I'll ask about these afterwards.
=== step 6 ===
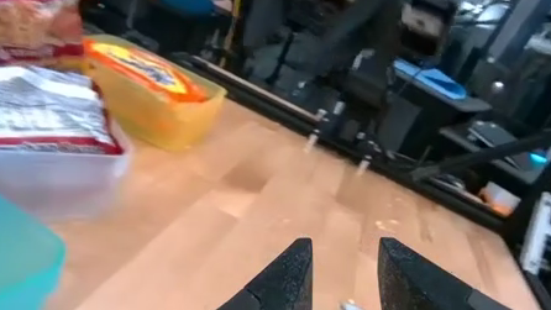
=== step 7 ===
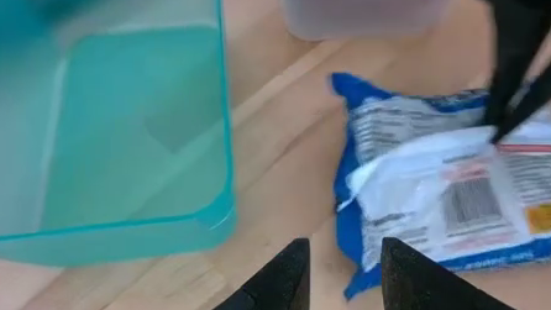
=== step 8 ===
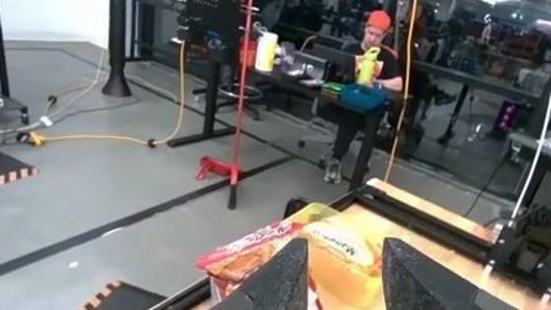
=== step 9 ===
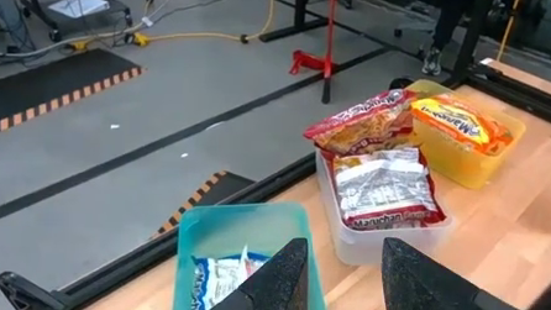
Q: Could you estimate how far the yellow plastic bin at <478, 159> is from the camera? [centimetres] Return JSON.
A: {"result_cm": 51.4}
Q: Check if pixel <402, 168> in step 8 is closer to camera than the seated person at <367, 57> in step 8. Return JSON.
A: {"result": false}
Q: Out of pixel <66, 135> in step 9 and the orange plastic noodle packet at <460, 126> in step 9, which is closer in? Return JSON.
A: {"result": "orange plastic noodle packet at <460, 126> in step 9"}
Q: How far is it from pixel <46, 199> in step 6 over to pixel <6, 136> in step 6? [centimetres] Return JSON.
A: {"result_cm": 5.3}
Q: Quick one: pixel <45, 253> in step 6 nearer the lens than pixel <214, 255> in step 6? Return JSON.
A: {"result": true}
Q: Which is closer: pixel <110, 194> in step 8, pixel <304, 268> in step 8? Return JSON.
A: {"result": "pixel <304, 268> in step 8"}
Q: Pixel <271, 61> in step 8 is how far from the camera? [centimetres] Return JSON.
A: {"result_cm": 247.3}
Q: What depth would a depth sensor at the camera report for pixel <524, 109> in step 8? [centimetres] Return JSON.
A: {"result_cm": 335.3}
